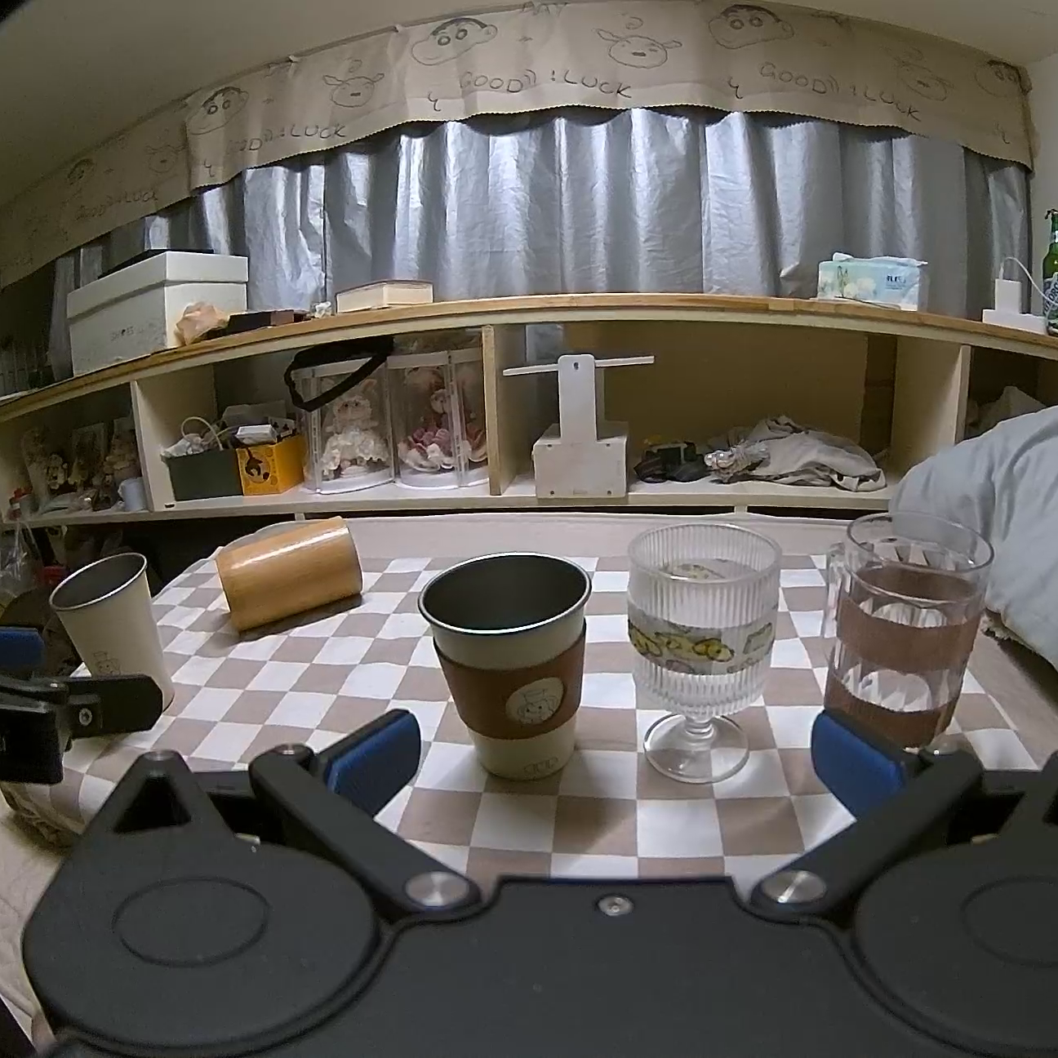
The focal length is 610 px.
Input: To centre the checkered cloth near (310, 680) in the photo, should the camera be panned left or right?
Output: left
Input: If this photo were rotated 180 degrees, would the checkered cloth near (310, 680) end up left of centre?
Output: no
